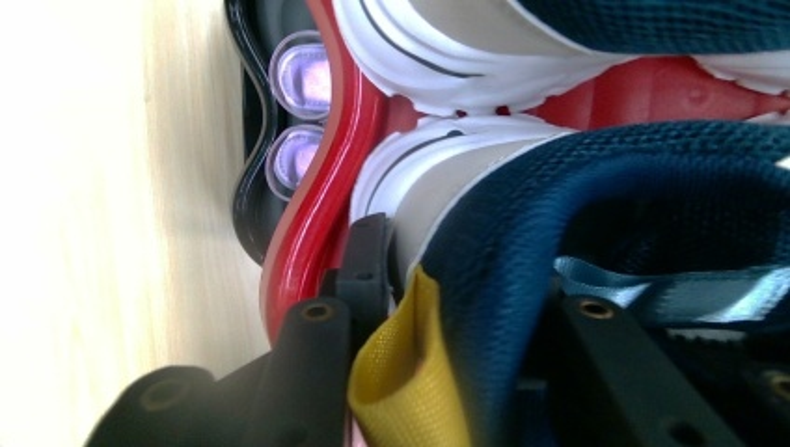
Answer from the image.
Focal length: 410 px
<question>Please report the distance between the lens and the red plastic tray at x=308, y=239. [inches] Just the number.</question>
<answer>5.8</answer>
